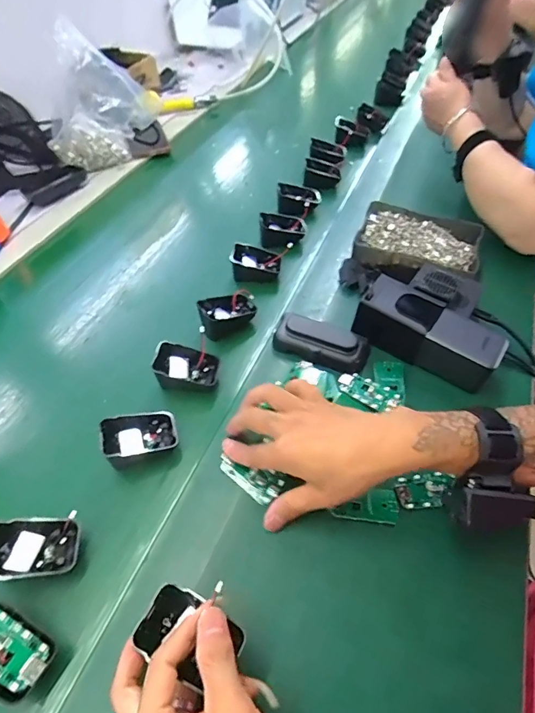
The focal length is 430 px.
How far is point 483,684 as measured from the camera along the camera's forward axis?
31.2 centimetres

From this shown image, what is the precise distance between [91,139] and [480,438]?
80.8 cm

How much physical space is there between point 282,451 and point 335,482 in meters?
0.049

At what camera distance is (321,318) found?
528 millimetres

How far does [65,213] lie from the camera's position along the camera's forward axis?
2.397 ft

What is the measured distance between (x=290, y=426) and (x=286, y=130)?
1283 millimetres

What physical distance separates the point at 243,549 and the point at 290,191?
21.54 inches

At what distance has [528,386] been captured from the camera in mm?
480

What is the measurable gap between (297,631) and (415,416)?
19.1cm

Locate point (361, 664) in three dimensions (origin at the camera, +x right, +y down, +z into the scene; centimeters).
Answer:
(7.0, 23.1, 32.0)

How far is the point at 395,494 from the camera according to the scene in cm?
39.0

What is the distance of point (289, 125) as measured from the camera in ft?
4.465

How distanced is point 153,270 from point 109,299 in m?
0.072

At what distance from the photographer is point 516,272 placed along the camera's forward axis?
0.685 meters

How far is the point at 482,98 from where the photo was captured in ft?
2.424

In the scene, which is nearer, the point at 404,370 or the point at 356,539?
the point at 356,539

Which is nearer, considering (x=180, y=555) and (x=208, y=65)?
(x=180, y=555)

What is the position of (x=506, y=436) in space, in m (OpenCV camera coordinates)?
(0.186, 0.062, 0.332)

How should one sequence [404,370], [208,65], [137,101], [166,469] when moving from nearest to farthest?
[166,469], [404,370], [137,101], [208,65]

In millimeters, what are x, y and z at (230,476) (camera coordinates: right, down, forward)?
(-34, 113, 403)

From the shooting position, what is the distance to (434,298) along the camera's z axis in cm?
48.4

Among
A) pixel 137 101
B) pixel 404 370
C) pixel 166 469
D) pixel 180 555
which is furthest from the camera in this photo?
pixel 137 101
